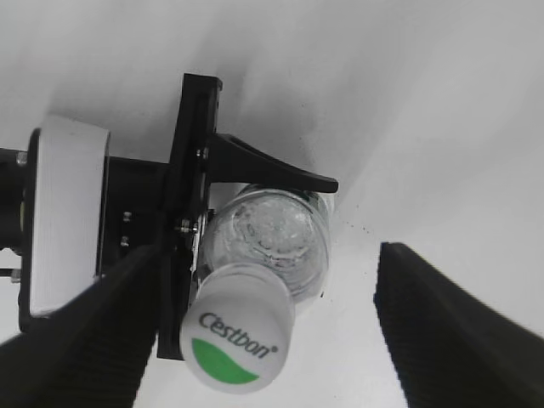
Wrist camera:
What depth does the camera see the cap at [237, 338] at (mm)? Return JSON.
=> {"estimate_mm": 119}
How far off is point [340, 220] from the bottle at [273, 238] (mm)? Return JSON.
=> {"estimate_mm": 110}
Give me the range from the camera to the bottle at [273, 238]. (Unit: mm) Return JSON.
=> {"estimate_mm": 186}
